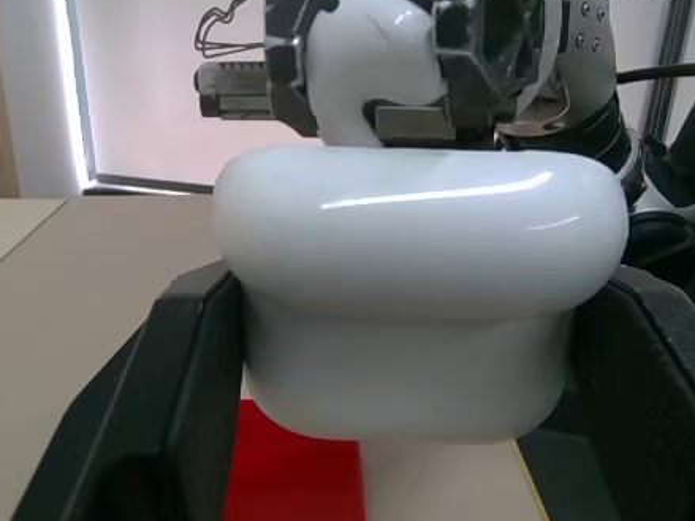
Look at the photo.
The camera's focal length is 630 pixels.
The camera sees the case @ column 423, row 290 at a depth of 7.9 cm.
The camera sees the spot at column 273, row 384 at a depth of 9.5 cm.
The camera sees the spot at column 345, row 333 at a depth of 8.9 cm.
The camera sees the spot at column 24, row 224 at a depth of 66.9 cm.
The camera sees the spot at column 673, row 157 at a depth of 34.9 cm.
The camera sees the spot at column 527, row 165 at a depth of 7.9 cm.
